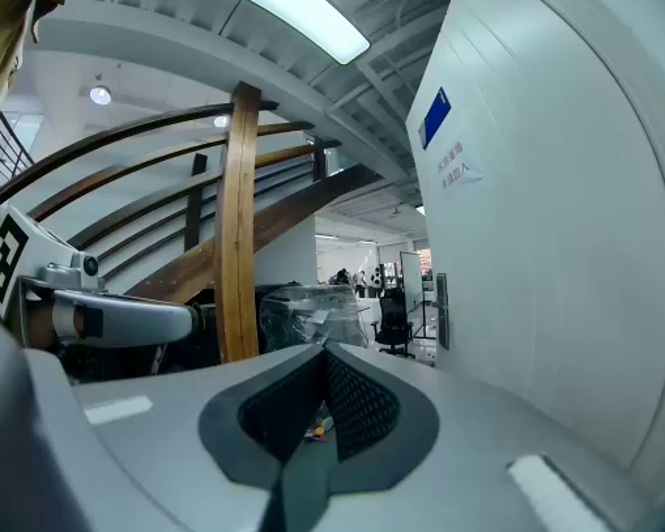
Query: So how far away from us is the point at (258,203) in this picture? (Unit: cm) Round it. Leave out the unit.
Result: 244
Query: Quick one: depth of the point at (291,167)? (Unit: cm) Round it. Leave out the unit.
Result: 287
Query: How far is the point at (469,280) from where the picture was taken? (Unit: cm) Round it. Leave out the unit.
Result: 62
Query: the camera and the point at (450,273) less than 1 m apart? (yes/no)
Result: Yes
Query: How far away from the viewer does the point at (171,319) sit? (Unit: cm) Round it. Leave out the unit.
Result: 11
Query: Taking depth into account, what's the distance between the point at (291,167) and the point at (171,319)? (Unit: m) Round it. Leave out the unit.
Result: 3.23
